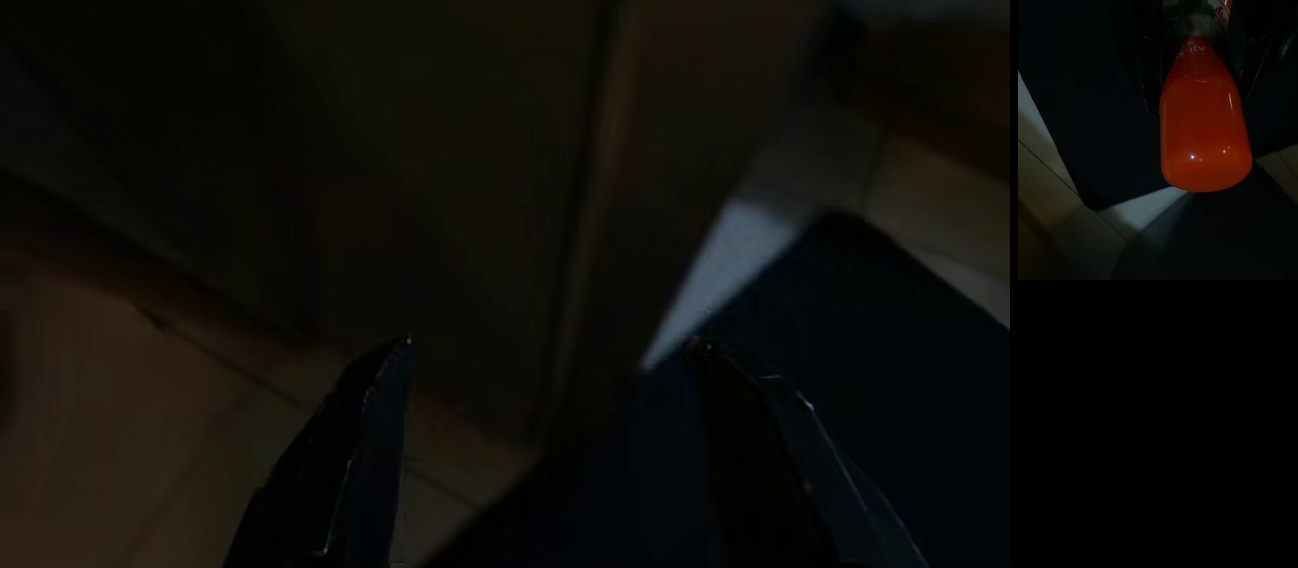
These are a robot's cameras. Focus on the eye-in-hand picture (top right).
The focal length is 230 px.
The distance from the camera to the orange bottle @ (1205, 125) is 6.2 centimeters.
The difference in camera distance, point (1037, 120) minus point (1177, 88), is 64.7 centimeters.
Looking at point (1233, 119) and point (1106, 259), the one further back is point (1106, 259).
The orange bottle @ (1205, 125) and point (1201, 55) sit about 2.4 centimeters from each other.
